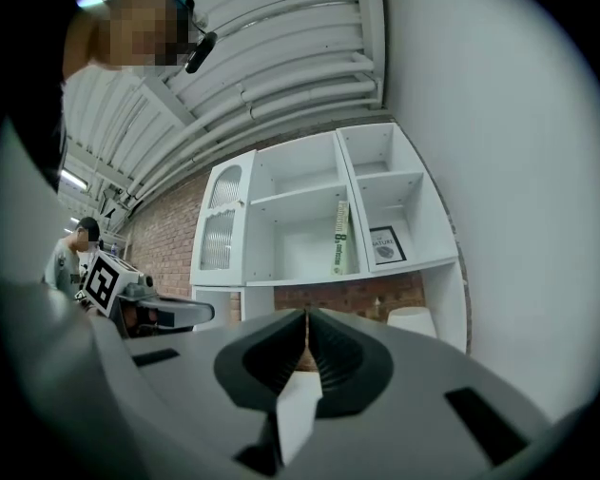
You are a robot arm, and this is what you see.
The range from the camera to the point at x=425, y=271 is 492 mm.
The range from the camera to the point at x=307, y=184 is 814 mm.
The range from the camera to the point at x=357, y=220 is 429 mm.
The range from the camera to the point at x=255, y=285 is 463 mm.
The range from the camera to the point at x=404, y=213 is 594 mm.
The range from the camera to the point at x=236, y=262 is 486 mm.
